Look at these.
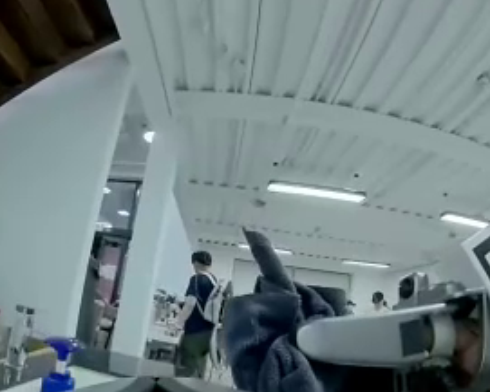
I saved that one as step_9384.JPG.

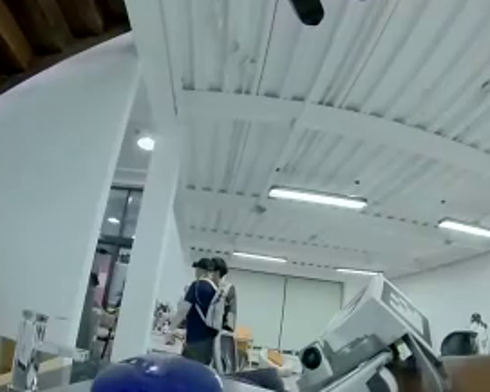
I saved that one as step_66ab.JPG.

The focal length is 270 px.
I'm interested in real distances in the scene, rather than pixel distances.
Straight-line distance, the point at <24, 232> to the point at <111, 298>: four hundred fifty-seven centimetres.
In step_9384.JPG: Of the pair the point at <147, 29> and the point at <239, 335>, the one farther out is the point at <147, 29>.
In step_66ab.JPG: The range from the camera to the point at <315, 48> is one hundred ninety-seven centimetres.
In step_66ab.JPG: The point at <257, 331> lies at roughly four hundred seventy-two centimetres from the camera.
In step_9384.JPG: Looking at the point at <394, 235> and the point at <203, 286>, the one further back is the point at <394, 235>.
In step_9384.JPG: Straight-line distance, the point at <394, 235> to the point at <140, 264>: four hundred eighty-one centimetres.
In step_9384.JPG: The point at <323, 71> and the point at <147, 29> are one hundred thirty-four centimetres apart.
